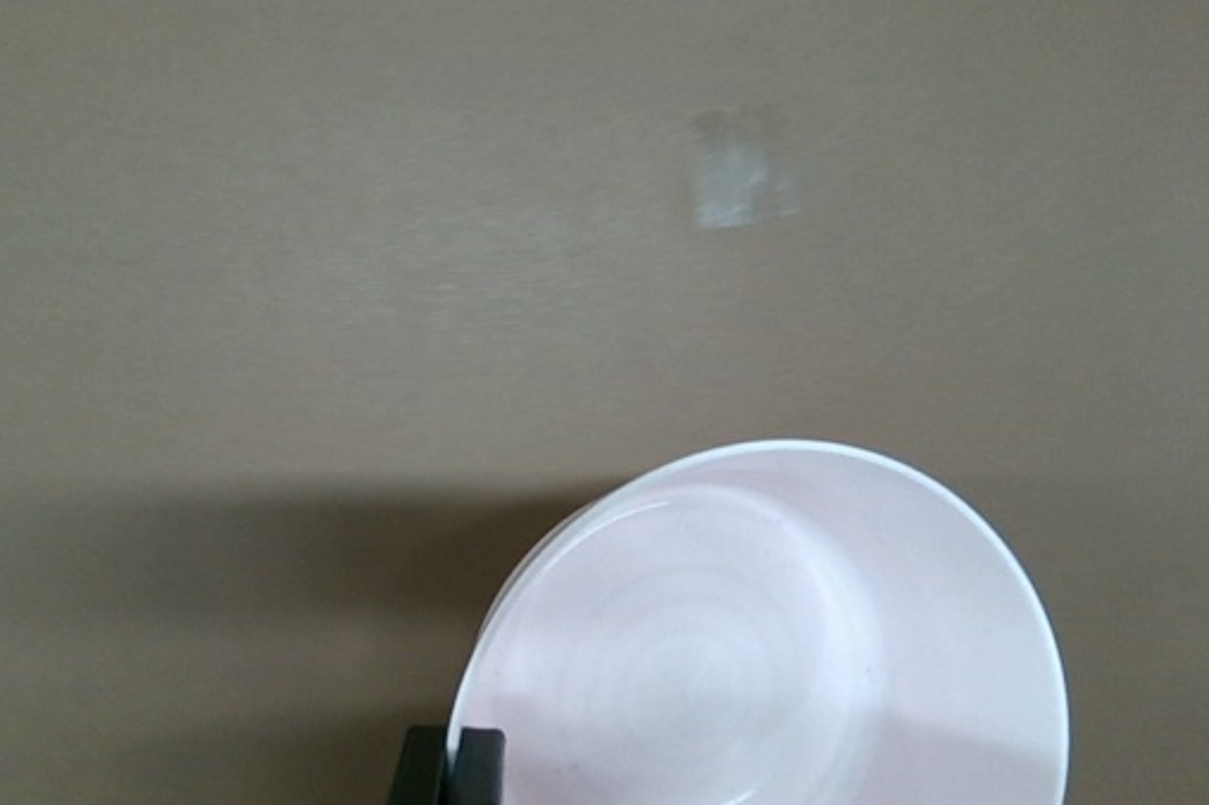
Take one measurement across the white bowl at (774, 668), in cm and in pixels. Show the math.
True size ≈ 10.6 cm
Edge pixels: (507, 584), (1065, 784)
Size in pixels = sqrt((1065 - 507)^2 + (784 - 584)^2) = 593 px
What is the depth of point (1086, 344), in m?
0.235
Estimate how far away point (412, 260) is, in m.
0.226
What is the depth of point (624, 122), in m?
0.227
